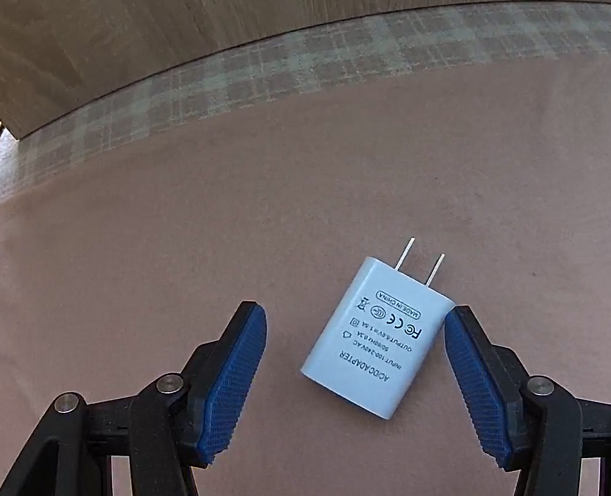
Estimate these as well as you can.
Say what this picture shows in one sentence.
A white AC/DC power adapter with two metal prongs lies on a plain brownish-pink surface between the two black, blue-padded fingers of a gripper.
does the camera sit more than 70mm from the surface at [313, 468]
Yes.
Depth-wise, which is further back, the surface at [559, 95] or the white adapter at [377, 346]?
The surface at [559, 95].
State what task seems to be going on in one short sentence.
The gripper seems to be about to pick up the white power adapter.
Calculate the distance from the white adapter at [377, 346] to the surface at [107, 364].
124mm.
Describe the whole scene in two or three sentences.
A white plug-in power adapter with printed grey text lies on a smooth brownish-pink surface, its two prongs pointing toward the top of the picture. Two black gripper fingers with ridged blue pads reach in from the bottom, one on each side of the adapter. Along the top are a strip of pale plaid material and a wood-grained surface.
